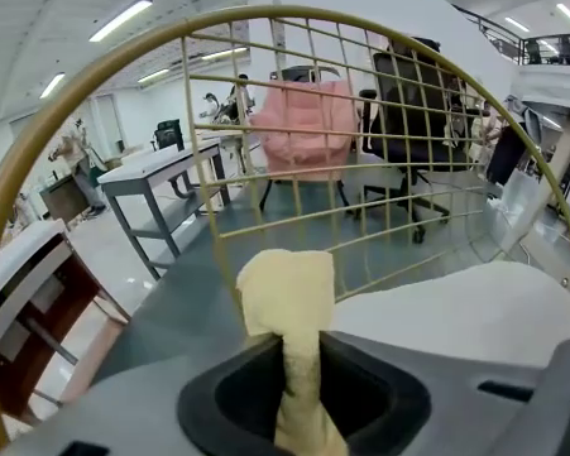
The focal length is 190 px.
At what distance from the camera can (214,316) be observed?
64.6 cm

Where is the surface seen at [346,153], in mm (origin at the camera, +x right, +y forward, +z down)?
(358, 1046, -443)

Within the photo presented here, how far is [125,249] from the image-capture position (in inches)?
63.00

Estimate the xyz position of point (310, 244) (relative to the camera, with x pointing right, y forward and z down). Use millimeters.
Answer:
(132, 988, 86)

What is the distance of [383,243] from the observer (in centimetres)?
95.9

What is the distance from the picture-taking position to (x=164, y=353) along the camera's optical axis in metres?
0.519

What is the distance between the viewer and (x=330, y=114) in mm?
1248

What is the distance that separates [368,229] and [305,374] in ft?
3.609

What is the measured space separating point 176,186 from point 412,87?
1.624 meters

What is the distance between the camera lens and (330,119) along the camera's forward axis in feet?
4.100

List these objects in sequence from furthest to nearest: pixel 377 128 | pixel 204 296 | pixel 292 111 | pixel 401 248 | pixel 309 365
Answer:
pixel 292 111 → pixel 377 128 → pixel 401 248 → pixel 204 296 → pixel 309 365

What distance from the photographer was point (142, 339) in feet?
1.836

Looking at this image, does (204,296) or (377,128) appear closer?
(204,296)

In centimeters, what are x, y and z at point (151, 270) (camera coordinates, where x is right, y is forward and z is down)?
(-90.1, 112.2, 27.6)

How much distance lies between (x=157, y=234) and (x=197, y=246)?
225mm

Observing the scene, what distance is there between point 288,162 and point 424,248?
905 millimetres

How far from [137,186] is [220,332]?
0.719 meters

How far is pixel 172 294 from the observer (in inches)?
28.95

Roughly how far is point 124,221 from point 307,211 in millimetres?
1140

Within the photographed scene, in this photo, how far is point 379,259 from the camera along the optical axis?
86.6cm

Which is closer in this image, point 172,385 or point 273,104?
point 172,385

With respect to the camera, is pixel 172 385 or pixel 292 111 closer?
pixel 172 385

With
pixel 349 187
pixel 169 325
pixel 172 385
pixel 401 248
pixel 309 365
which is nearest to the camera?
pixel 309 365
